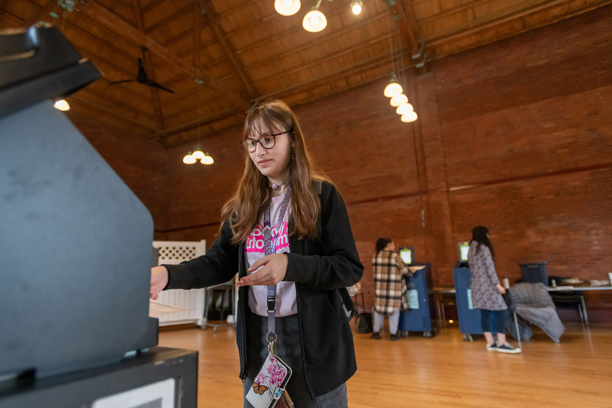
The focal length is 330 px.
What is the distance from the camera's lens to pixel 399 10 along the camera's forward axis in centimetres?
601

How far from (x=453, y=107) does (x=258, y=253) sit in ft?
22.7

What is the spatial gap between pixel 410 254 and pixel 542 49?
4578mm

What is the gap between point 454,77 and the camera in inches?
269

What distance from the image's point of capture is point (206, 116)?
953 centimetres

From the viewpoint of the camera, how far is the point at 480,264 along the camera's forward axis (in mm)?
4031

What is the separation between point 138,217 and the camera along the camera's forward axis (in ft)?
1.28

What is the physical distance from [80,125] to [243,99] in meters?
4.19

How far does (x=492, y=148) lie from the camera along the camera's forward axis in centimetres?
632

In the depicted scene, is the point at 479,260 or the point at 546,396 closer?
the point at 546,396

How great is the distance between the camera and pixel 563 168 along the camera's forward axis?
5.71 m

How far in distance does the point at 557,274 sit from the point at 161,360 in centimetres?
685

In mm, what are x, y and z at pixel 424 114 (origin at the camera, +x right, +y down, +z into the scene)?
(2505, -1884, 6973)

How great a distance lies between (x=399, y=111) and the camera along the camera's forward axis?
5.11 m

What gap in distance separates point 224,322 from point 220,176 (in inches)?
156

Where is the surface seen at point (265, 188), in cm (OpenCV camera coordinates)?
(-13, -5, 110)

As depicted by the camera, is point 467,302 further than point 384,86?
No

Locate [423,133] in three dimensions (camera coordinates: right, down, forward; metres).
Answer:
(2.45, -1.47, 6.93)

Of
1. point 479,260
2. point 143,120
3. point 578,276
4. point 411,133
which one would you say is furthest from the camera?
point 143,120

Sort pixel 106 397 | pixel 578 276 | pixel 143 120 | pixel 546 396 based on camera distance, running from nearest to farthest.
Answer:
pixel 106 397 → pixel 546 396 → pixel 578 276 → pixel 143 120

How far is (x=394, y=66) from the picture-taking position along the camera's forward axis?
715cm

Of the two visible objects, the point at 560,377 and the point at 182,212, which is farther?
the point at 182,212

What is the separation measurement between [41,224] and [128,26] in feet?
25.0
